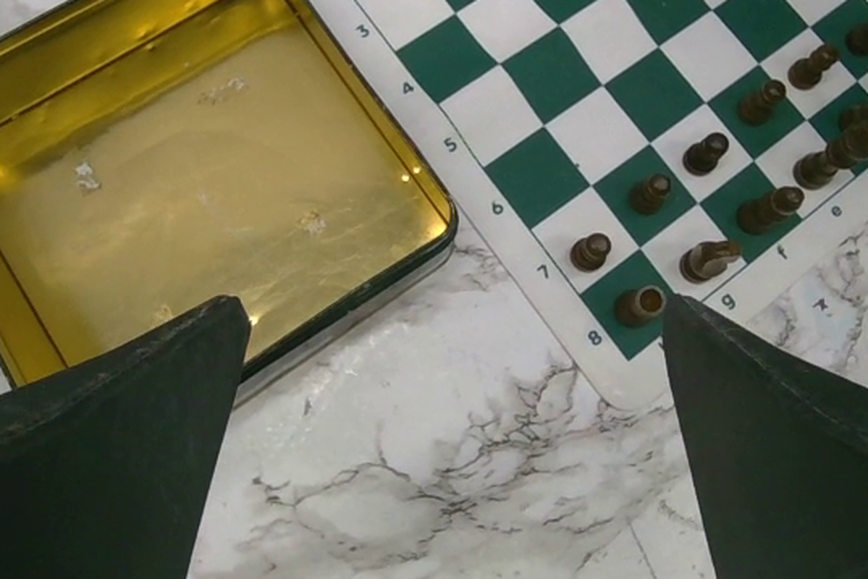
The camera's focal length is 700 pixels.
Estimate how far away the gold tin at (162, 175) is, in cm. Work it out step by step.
Actual size ≈ 17.5 cm
Endpoints: (65, 6), (277, 372)
Size in pixels = √((277 − 65)² + (372 − 6)²) = 423 px
Distance from the camera = focal length × actual size / size in pixels = 700 × 17.5 / 423 = 29.0 cm
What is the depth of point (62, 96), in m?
0.322
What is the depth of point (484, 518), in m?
0.296
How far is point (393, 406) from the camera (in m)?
0.305
